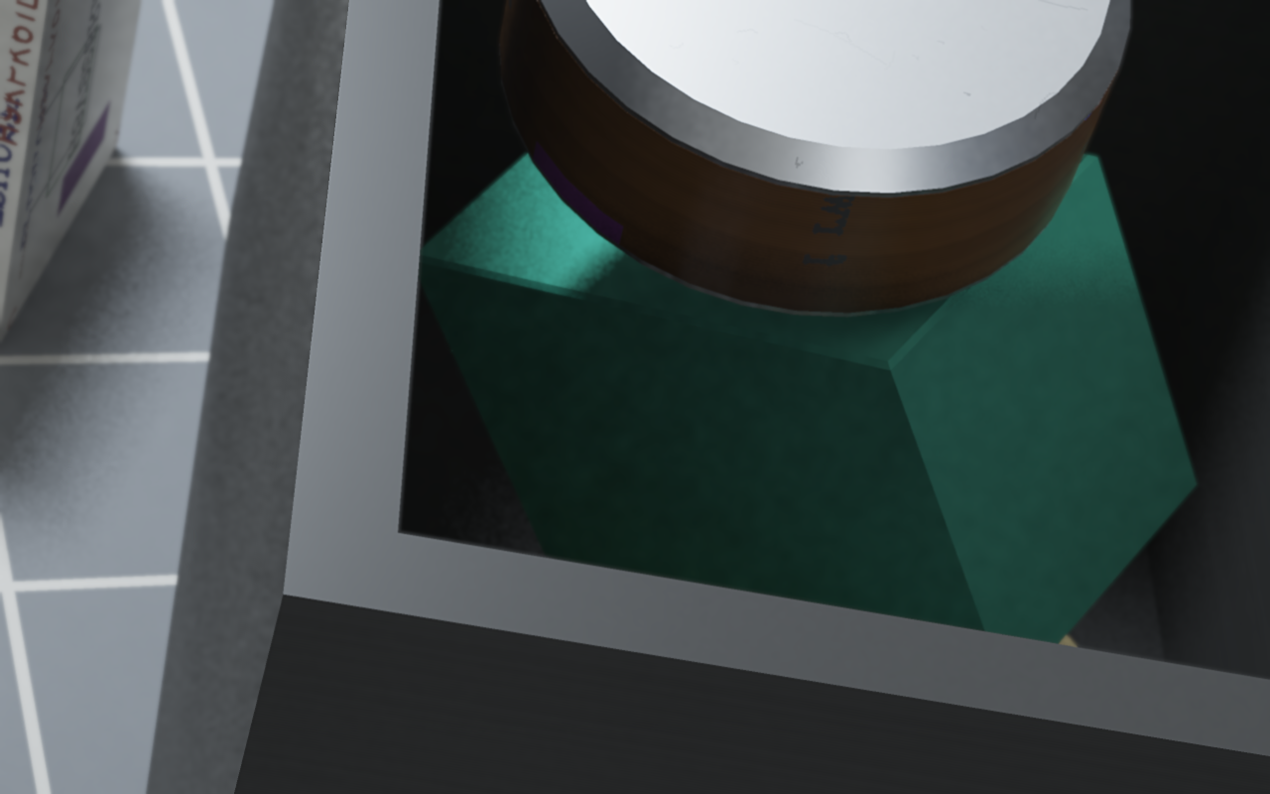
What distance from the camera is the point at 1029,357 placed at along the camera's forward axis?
46.6cm

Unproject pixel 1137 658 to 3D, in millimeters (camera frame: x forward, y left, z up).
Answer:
(310, -48, -25)

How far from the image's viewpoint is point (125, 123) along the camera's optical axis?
0.668m

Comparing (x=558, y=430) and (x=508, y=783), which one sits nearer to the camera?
(x=508, y=783)

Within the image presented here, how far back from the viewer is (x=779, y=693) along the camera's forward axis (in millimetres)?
299

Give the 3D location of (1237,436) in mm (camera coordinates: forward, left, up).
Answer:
(606, -113, -7)

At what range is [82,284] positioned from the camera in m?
0.631

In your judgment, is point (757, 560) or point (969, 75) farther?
point (757, 560)

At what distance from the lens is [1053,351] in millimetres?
469

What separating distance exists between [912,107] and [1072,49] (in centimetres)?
2.6

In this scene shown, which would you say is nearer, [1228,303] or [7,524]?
[7,524]

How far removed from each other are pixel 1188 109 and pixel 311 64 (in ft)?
0.830

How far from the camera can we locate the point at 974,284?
44.6 centimetres

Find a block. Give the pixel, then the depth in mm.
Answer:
(822, 421), 463 mm

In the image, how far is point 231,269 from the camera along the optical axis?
582 millimetres

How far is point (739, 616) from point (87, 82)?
0.340 meters

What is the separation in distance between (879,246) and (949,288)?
0.019 meters

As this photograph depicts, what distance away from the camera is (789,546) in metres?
0.491
